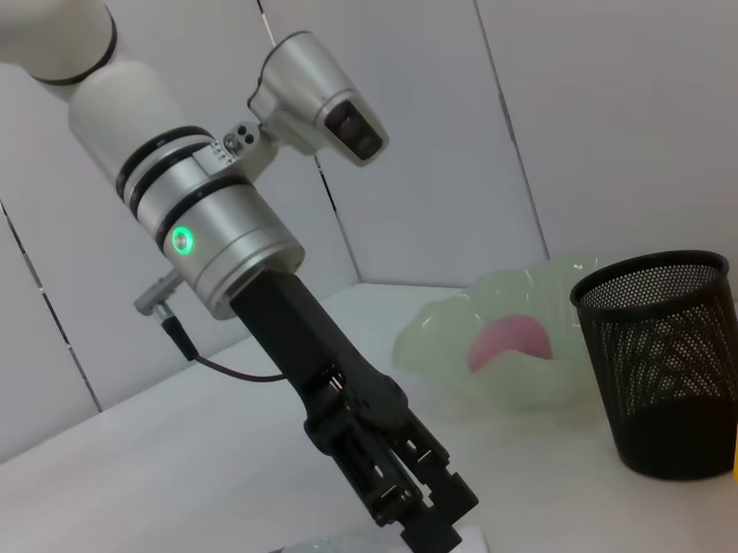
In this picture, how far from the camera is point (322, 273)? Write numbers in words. Forty-one inches
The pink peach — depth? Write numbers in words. Twenty-two inches
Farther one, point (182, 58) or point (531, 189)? Point (182, 58)
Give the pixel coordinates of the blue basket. Blue basket not visible
